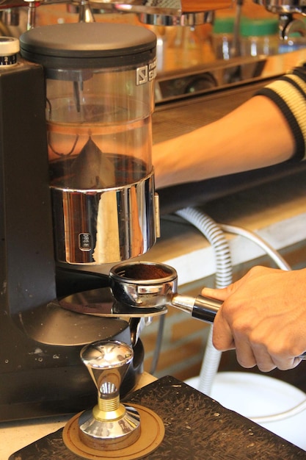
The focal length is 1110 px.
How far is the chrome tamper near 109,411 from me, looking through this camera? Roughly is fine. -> around 106 cm
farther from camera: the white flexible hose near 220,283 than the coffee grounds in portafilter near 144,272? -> yes
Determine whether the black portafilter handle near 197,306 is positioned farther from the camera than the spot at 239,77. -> no
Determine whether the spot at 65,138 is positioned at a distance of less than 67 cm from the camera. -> no
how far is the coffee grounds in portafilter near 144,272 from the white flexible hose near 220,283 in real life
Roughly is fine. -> around 44 cm
